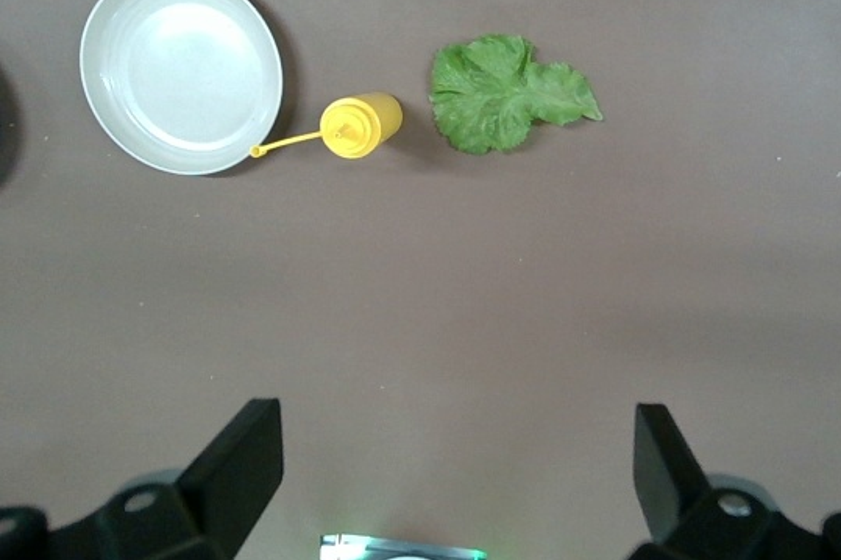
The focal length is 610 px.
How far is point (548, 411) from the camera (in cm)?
67.5
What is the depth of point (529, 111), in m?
0.589
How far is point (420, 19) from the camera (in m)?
0.593
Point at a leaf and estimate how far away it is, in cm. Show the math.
Location: (490, 89)
Opposite edges: (434, 112), (570, 67)
Apparent size = √((570 − 434)² + (112 − 67)²) = 143 px
Actual size ≈ 14.2 cm
Distance = focal length × actual size ÷ apparent size = 610 × 14.2 ÷ 143 = 60.6 cm
